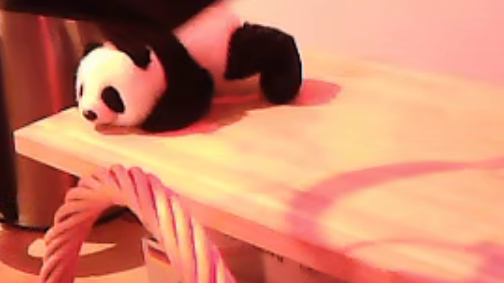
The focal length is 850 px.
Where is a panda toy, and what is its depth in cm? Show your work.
Position in the image: (160, 87)
Endpoints: (78, 97), (294, 44)
Size in the image = √((294 − 78)² + (97 − 44)²) = 222 px
Real size ≈ 17.9 cm
Distance = focal length × real size / size in the image = 850 × 17.9 / 222 = 68.5 cm
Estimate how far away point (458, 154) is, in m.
0.578
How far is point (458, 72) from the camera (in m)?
0.838
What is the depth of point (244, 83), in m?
0.704
